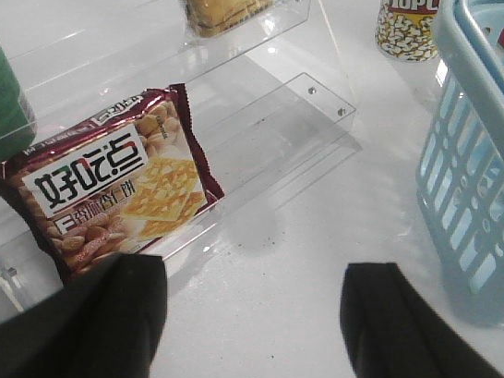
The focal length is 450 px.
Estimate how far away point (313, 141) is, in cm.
48.0
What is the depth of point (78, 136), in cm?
30.6
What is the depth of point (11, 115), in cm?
30.7
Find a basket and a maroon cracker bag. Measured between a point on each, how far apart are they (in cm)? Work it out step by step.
Basket: at (486, 168), depth ≈ 29.9 cm
Maroon cracker bag: at (111, 184), depth ≈ 32.5 cm
Gap in the image plane ≈ 25.5 cm
Depth gap = 32.5 - 29.9 = 2.6 cm
Straight-line distance = √(gap in the image plane² + depth gap²) = √(25.5² + 2.6²) = 25.6 cm
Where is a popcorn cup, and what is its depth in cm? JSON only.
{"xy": [409, 4], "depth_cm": 50.4}
